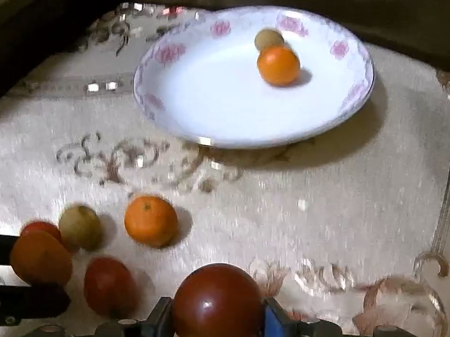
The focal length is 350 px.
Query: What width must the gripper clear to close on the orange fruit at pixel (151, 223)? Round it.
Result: Looks like 0.03 meters.
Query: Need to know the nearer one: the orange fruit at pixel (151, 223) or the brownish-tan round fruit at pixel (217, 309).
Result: The brownish-tan round fruit is closer.
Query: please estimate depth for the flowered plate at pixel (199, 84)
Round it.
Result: It's about 0.27 meters away.
